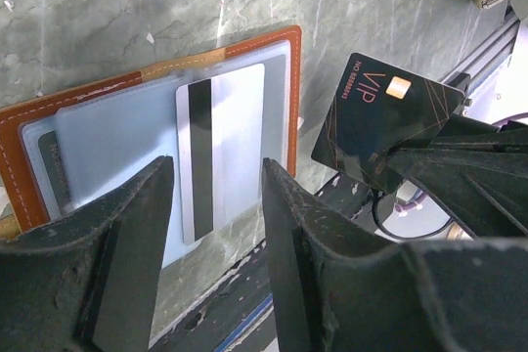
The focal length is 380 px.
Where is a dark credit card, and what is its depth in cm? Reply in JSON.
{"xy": [386, 106], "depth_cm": 19.5}
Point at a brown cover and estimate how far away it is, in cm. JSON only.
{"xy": [2, 125], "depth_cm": 12.4}
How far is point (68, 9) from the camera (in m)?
0.13
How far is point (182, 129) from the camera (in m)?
0.17
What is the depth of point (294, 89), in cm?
22.0
